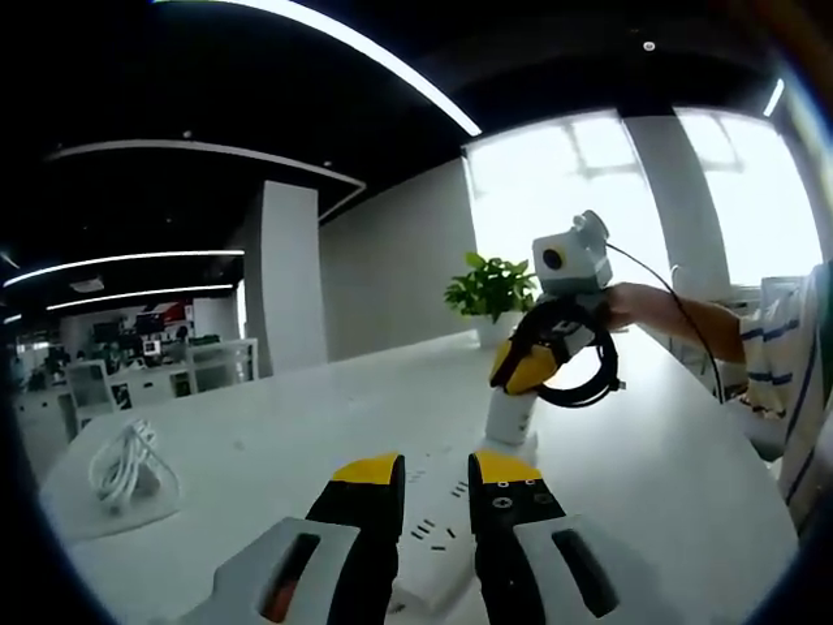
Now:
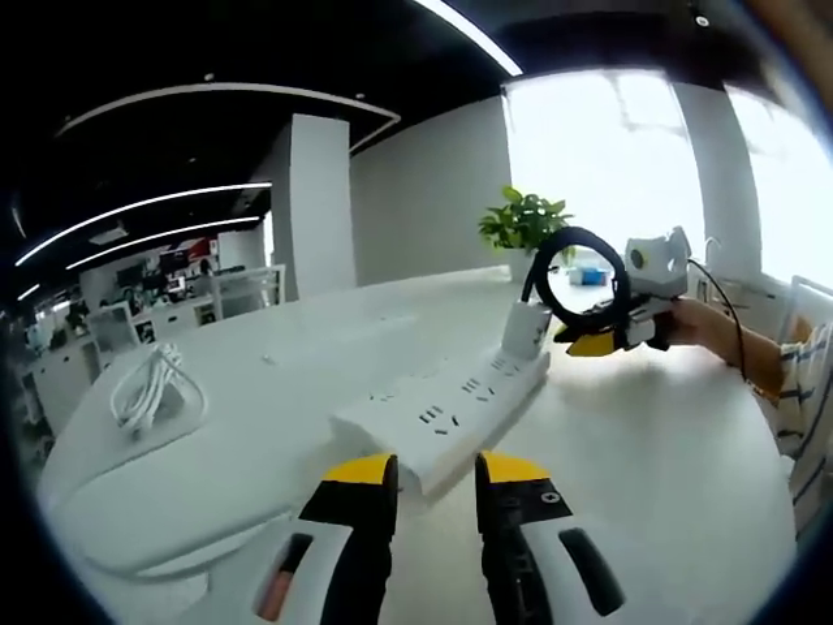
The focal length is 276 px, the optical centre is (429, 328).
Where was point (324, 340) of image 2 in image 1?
[297, 424]
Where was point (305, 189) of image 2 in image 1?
[276, 259]
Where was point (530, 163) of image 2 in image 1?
[494, 223]
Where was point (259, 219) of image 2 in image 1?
[233, 287]
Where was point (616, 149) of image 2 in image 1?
[575, 197]
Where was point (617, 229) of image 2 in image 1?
hidden
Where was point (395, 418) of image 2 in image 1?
hidden
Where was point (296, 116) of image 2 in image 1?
[268, 183]
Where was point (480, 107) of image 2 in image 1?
[443, 171]
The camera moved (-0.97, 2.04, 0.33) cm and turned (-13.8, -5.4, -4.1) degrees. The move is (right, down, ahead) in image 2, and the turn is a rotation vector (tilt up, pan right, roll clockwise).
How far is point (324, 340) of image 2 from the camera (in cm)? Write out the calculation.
Same point in image 1: (297, 424)
Lens distortion: too large to triangulate
Depth ≈ 42.5 cm
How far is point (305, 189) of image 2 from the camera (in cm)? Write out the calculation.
Same point in image 1: (276, 259)
Lens distortion: too large to triangulate
Depth ≈ 251.8 cm
